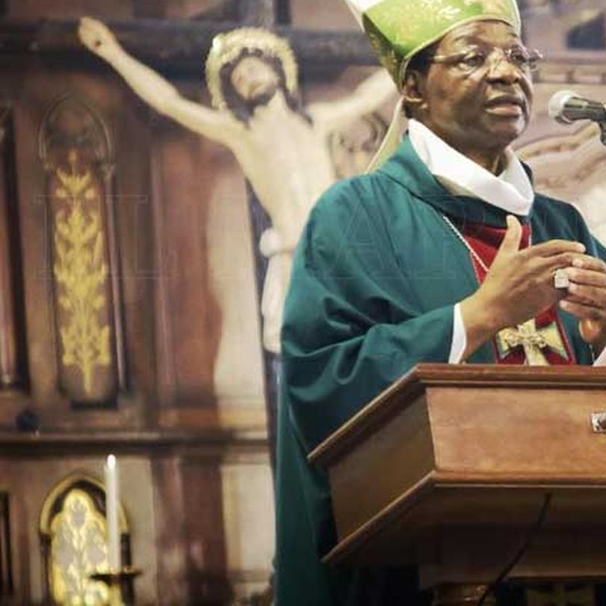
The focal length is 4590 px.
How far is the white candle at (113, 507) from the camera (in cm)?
1203.1
